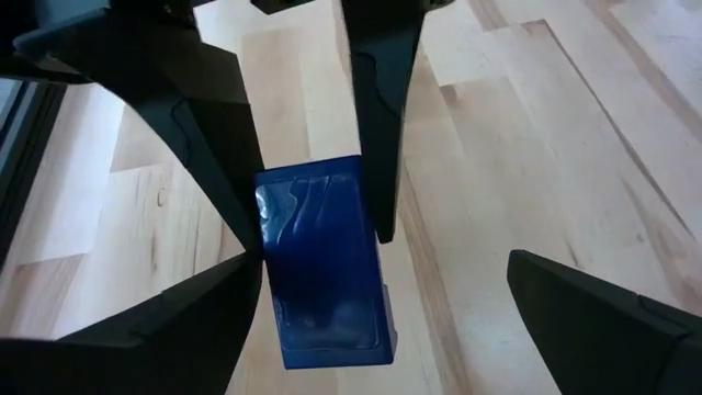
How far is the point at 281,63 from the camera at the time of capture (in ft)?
0.846

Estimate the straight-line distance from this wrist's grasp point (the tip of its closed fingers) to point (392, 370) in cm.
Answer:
7.1

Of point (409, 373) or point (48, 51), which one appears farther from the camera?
point (409, 373)

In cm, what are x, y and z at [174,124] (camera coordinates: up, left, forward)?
(2.0, 4.8, 9.4)

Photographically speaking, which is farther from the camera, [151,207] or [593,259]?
[151,207]

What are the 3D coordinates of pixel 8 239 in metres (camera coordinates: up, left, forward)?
(-0.023, 0.204, 0.208)

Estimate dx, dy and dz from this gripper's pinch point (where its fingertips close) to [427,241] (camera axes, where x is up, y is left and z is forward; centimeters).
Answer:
(-0.2, -2.7, 7.0)

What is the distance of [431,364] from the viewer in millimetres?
153

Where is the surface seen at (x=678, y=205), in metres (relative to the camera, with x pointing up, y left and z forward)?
(-0.002, -0.160, 0.173)

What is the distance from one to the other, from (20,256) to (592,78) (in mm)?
357

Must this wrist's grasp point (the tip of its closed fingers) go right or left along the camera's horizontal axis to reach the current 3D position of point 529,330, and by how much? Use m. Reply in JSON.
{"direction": "right", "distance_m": 0.038}

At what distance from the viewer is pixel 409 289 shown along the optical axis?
17.0 centimetres

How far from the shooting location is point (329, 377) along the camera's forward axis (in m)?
0.155

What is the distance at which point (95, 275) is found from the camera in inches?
7.56

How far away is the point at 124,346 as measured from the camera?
53 millimetres

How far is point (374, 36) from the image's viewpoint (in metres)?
0.083

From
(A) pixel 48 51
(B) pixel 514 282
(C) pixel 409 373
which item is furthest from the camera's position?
(C) pixel 409 373

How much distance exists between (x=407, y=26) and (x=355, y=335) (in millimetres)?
82

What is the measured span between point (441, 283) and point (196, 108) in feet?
0.423

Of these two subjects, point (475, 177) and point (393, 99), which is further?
point (475, 177)

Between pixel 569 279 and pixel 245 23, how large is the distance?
294 millimetres

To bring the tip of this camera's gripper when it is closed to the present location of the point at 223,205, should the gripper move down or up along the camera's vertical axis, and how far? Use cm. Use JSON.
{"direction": "up", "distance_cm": 1.8}

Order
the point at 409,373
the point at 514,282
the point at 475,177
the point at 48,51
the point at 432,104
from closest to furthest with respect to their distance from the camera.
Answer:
the point at 48,51 < the point at 514,282 < the point at 409,373 < the point at 475,177 < the point at 432,104

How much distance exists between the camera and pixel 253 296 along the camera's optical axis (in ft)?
0.330

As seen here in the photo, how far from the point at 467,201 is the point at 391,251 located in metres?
0.049

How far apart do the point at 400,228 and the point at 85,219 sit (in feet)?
0.614

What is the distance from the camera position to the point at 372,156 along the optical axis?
9.4 centimetres
